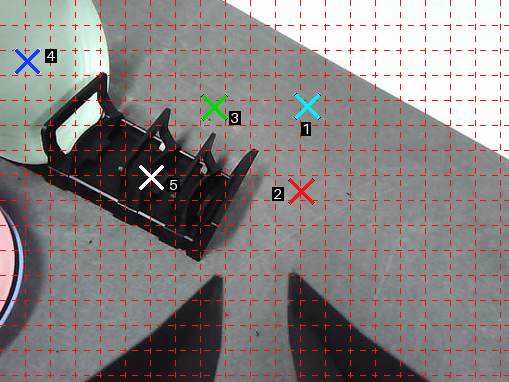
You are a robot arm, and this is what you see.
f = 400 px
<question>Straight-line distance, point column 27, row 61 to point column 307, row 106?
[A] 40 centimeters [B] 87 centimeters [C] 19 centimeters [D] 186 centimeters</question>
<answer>A</answer>
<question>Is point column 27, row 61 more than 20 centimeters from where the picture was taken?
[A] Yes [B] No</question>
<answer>A</answer>
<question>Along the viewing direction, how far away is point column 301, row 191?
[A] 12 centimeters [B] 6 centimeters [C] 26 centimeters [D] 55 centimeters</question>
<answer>D</answer>
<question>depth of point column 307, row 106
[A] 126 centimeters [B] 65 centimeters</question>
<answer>B</answer>
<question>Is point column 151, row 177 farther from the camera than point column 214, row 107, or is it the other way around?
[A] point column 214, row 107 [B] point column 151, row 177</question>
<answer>A</answer>
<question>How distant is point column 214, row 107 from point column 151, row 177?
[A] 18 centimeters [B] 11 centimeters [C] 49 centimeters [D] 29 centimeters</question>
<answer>A</answer>
